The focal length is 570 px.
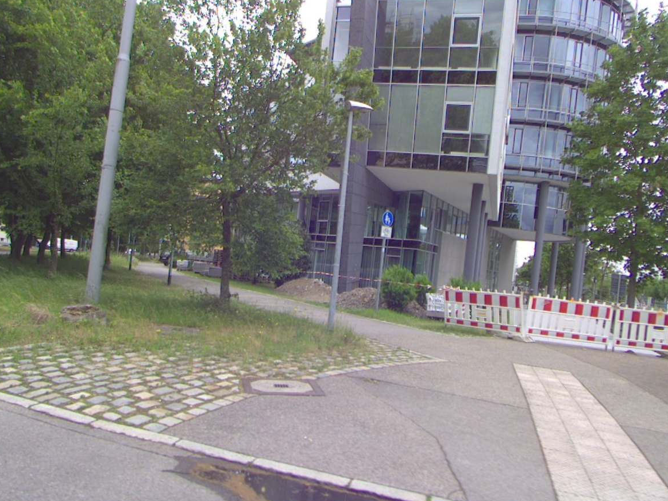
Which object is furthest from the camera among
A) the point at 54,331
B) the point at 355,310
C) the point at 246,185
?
the point at 355,310

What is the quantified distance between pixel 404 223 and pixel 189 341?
26.4 meters

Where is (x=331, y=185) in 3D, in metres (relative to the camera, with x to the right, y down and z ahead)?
(-0.22, -4.08, 37.02)

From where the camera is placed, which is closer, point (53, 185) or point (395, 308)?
point (53, 185)

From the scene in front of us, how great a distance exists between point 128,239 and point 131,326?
392 cm

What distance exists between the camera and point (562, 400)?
6.90 meters

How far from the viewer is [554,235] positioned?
162ft

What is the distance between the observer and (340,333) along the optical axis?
30.9 feet

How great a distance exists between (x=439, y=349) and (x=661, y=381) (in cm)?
357

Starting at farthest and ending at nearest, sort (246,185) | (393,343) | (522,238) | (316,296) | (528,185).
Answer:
(522,238)
(528,185)
(316,296)
(246,185)
(393,343)

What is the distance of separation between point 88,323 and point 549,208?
1733 inches

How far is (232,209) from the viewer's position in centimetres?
1105

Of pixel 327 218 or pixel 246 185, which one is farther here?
pixel 327 218

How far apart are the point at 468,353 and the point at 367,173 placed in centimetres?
1819

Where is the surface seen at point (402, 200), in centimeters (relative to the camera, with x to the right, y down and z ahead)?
(409, -281, 3387)

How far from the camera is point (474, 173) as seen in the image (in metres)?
25.6

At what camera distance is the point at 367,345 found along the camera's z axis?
9.44 m

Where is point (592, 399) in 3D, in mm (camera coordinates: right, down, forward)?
(3224, 1792, 7137)

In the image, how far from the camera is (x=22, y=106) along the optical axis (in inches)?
462

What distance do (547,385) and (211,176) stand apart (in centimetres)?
625

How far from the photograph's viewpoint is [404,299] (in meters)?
17.3

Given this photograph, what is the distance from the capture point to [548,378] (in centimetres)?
826

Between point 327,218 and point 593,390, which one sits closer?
point 593,390
